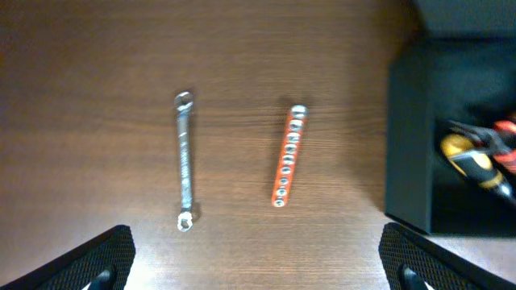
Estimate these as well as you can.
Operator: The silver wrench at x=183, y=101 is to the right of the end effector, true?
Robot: nope
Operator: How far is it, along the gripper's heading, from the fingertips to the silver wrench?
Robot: 245 mm
